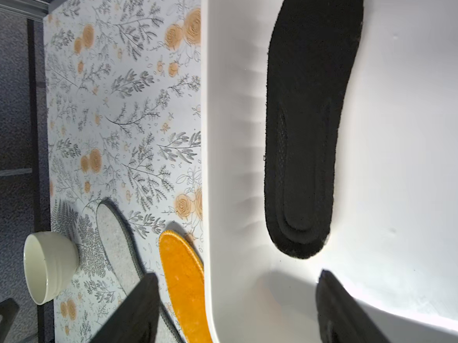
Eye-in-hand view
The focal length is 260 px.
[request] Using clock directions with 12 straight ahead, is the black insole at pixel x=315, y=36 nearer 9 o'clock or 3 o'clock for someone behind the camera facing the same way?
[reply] 3 o'clock
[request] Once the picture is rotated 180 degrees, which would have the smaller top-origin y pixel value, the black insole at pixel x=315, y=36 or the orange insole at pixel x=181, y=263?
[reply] the orange insole
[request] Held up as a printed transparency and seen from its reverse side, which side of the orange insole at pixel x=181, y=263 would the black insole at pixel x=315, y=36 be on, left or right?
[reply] left
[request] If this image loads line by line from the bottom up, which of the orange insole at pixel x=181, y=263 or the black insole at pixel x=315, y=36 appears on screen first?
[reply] the orange insole
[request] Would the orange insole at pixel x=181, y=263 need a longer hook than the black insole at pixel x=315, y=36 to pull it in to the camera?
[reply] yes
